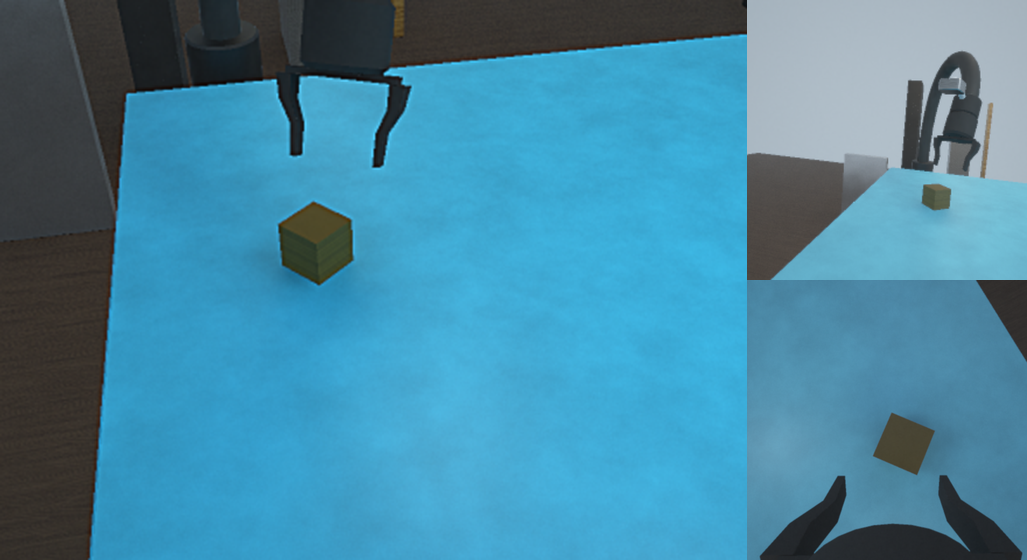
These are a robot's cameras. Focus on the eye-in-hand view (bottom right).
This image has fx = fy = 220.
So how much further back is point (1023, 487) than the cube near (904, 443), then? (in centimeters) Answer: It's 3.1 cm deeper.
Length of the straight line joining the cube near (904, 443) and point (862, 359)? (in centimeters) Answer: roughly 11.2 cm
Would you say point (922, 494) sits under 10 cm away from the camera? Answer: No
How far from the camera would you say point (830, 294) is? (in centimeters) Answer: I'd say 26.3 cm.
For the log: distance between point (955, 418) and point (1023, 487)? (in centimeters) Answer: Roughly 10.0 cm in a straight line.
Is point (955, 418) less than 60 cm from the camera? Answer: Yes
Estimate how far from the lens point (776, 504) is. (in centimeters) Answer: Point (776, 504) sits about 23.4 cm away.
